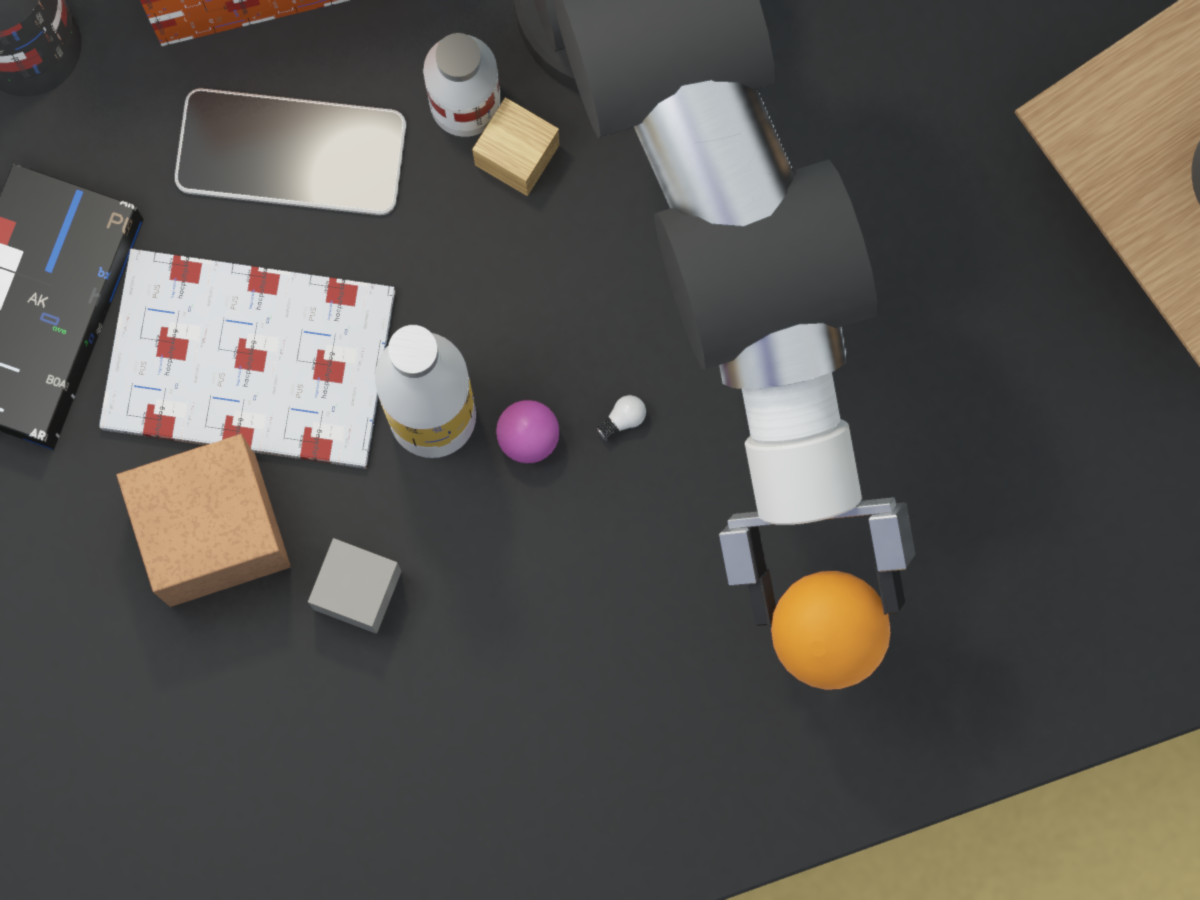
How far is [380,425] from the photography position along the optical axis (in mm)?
2202

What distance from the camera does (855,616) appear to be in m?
2.045

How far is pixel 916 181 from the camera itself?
2230mm

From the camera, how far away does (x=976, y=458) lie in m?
2.198

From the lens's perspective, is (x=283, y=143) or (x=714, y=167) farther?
(x=283, y=143)

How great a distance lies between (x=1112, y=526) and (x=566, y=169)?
1.479 ft

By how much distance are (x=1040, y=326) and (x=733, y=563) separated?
11.91 inches

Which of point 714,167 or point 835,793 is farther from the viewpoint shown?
point 835,793

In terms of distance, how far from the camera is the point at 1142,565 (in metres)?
2.186

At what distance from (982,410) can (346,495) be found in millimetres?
441

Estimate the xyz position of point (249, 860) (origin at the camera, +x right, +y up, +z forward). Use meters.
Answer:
(-0.236, -0.276, 2.153)

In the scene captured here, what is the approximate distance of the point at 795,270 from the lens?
1.977 m

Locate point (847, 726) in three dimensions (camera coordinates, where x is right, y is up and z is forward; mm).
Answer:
(168, -187, 2168)

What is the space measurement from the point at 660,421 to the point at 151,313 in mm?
358

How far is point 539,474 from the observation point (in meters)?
2.196

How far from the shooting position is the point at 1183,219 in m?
2.161
